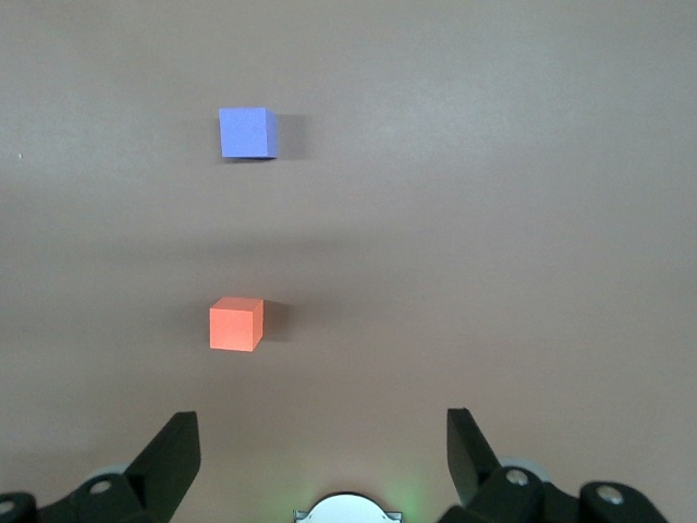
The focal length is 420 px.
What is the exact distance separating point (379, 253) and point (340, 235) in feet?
0.21

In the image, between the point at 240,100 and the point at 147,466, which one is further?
the point at 240,100

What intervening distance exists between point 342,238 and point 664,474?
0.65 metres

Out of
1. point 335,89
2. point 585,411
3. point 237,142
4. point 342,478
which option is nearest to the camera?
point 237,142

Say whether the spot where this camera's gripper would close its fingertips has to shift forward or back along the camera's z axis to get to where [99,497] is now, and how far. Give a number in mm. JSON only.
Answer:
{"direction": "back", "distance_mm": 65}

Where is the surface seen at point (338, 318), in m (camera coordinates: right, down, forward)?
(-0.020, 0.085, 0.649)

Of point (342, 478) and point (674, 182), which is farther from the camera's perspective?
point (342, 478)

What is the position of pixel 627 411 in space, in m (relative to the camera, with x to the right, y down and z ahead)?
(0.436, 0.233, 0.657)

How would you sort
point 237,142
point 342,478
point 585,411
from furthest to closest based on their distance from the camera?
1. point 342,478
2. point 585,411
3. point 237,142

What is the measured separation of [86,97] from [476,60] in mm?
547

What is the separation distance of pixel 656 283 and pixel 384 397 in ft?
1.44

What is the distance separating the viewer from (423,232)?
2.011 feet

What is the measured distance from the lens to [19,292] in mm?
667

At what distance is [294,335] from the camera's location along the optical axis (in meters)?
0.66

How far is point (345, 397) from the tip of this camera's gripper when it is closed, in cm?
53.6

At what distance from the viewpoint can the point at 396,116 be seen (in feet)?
1.90

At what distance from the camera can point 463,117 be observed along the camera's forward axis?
1.889ft

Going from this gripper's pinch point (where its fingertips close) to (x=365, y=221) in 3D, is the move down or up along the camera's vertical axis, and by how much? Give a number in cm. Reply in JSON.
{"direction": "up", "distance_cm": 12.0}

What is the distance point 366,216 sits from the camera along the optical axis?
2.009ft

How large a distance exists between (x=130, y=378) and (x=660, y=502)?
2.943 feet

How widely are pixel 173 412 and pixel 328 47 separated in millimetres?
617

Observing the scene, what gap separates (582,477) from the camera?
2.253 ft

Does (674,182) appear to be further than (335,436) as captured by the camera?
No

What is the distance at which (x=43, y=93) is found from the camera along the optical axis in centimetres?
59.8

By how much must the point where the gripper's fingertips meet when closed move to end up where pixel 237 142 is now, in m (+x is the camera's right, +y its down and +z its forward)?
(-0.133, -0.214, 0.370)

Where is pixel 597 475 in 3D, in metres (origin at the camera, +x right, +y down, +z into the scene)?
(0.404, 0.348, 0.684)

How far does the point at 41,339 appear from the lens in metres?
0.68
